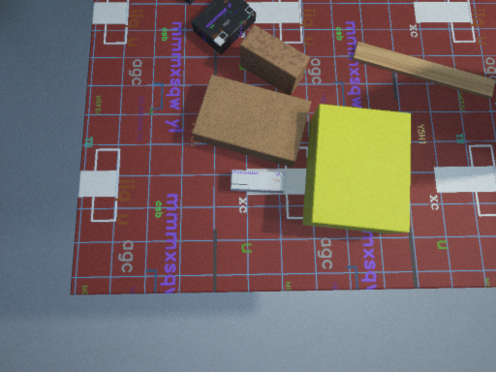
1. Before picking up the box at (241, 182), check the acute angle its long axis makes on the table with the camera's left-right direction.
2°.
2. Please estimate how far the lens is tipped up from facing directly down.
10°.
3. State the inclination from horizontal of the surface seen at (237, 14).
0°.
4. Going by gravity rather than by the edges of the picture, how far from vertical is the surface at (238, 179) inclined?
90°.
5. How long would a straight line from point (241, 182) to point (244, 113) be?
6.6 cm.
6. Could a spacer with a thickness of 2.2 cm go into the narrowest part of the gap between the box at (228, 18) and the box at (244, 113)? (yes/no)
Yes.
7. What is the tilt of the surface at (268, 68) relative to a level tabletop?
89°.
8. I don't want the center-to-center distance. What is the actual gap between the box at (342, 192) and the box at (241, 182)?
2.1 cm.
